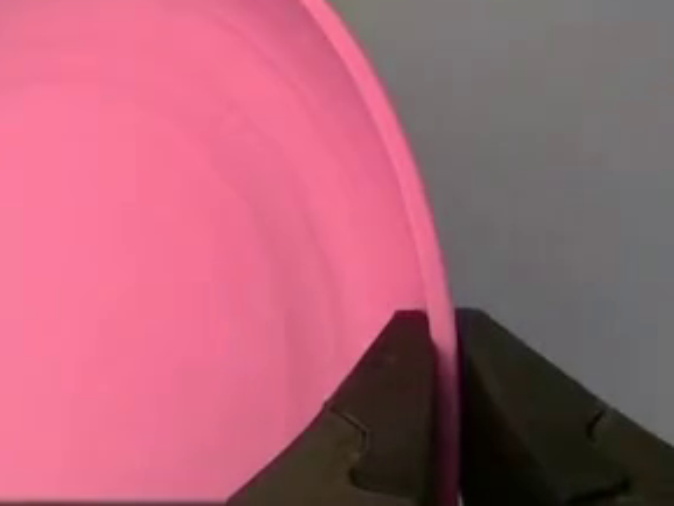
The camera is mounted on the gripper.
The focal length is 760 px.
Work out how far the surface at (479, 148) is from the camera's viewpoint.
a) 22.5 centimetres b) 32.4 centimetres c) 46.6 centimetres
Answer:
a
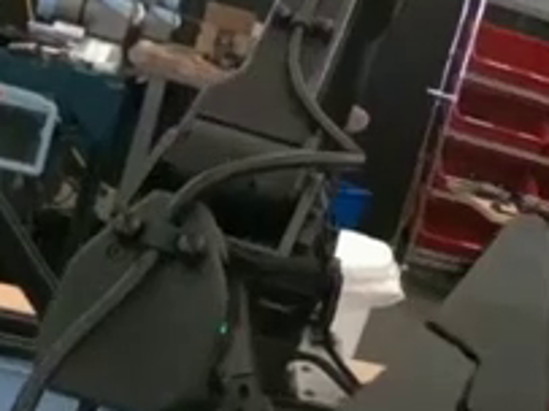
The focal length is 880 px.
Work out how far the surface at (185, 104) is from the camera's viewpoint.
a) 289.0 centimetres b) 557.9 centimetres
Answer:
a
